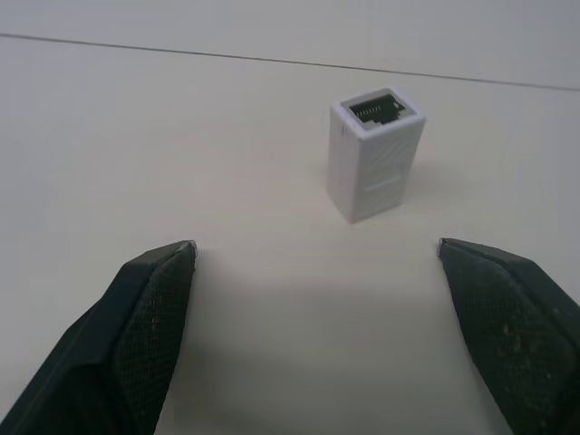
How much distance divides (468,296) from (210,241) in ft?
0.230

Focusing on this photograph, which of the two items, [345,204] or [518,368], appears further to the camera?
[345,204]

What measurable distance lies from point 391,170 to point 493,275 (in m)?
0.037

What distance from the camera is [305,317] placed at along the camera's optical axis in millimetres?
93

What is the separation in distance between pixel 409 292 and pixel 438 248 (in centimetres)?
1.6

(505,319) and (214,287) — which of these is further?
(214,287)

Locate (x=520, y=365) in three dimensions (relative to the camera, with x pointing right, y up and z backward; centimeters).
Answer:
(4.3, -2.7, -6.5)

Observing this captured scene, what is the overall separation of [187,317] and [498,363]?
7.3cm

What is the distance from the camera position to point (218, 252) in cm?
10.4

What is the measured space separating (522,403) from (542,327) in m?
0.016

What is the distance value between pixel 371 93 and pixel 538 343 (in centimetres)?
6.8

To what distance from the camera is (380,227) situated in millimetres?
109

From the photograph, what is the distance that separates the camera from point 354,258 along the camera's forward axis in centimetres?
10.3

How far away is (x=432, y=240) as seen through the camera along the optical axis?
0.106m

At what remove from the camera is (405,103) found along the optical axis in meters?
0.091

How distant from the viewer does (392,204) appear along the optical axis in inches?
4.30

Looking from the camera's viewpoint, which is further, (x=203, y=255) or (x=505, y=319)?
(x=203, y=255)

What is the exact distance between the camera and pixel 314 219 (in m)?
0.110

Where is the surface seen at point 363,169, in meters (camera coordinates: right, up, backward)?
(0.019, 0.013, -0.093)

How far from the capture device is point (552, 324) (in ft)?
0.193

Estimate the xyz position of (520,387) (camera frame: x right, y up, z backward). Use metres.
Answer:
(0.043, -0.031, -0.065)
